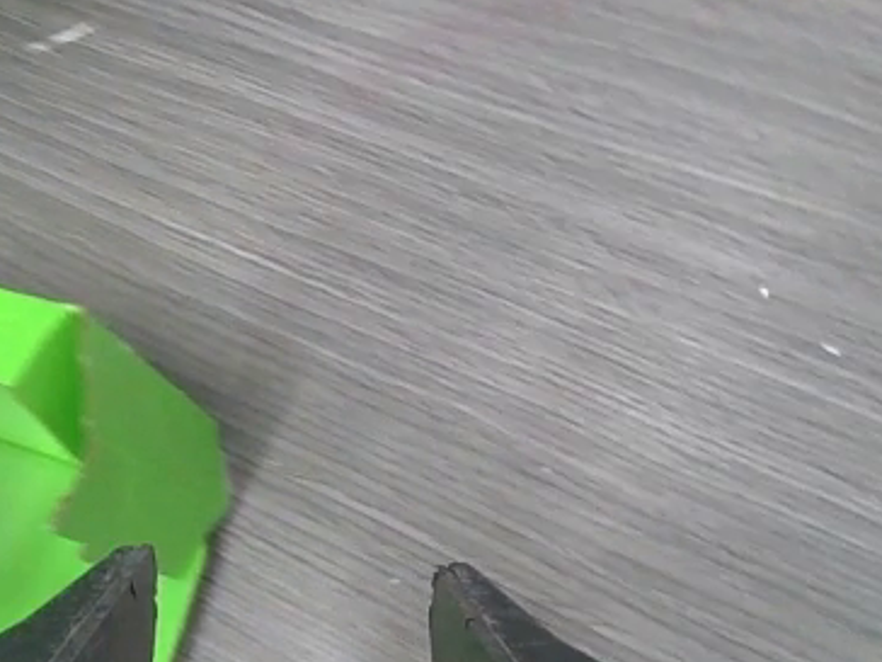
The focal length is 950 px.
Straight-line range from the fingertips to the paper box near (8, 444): 6.8 inches.
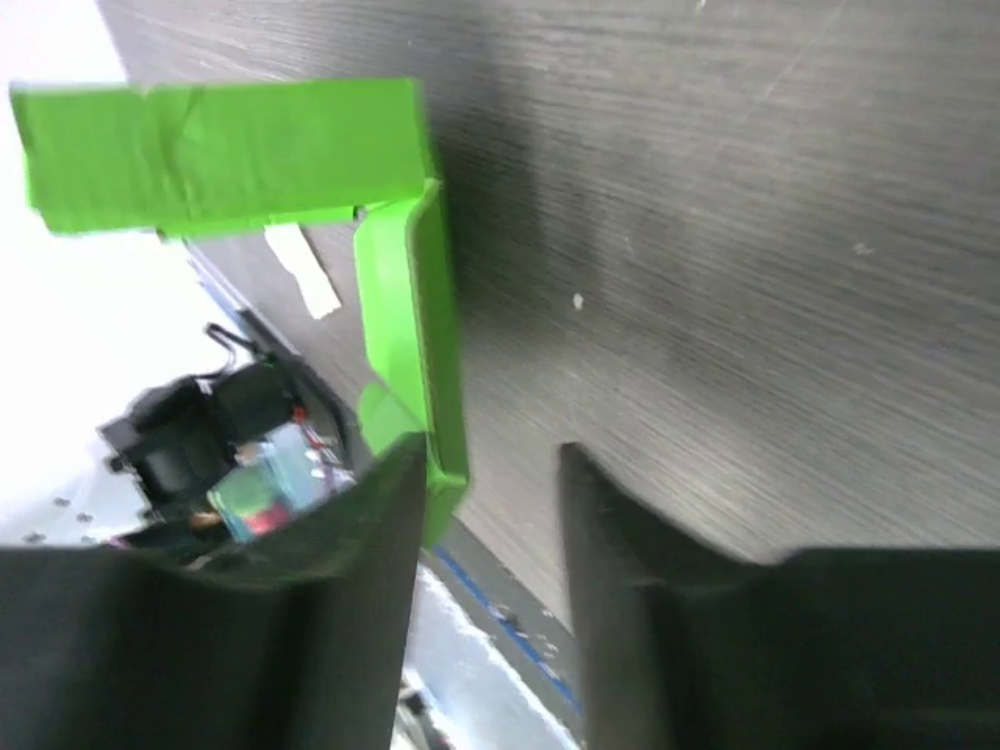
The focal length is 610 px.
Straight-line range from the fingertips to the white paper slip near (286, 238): 10.6 inches.
